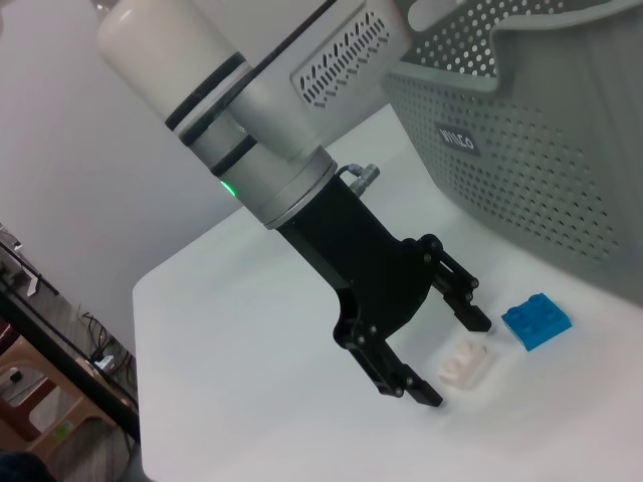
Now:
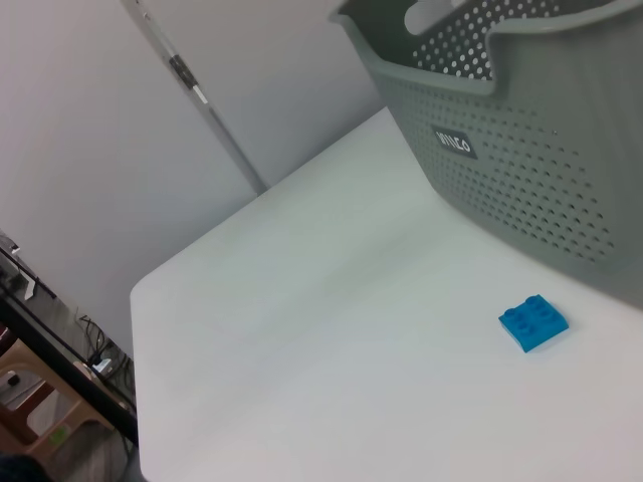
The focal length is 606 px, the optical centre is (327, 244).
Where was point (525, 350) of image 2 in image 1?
[528, 349]
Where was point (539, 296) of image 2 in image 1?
[542, 295]
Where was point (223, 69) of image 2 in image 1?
hidden
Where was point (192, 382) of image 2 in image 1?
[194, 379]
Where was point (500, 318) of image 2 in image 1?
[503, 317]
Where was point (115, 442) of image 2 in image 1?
[117, 439]
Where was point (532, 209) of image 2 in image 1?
[536, 207]
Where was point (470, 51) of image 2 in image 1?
[474, 48]
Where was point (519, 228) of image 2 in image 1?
[523, 226]
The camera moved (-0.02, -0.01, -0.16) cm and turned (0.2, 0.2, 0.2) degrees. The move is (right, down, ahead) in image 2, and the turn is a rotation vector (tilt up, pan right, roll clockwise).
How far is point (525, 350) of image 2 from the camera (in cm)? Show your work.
Same point in image 1: (528, 349)
Lens distortion: small
Corrected for the turn = (528, 349) rotated by (-0.2, -0.2, -0.2) degrees = (526, 350)
Parallax in x = 526 − 525 = 1 px, too small to triangulate
Depth by eye ≈ 38.0 cm
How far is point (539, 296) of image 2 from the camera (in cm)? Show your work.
Same point in image 1: (542, 295)
Lens distortion: small
Corrected for the turn = (542, 295) rotated by (-0.2, -0.2, -0.2) degrees = (540, 296)
Parallax in x = 540 − 539 = 1 px, too small to triangulate
Depth by eye ≈ 39.9 cm
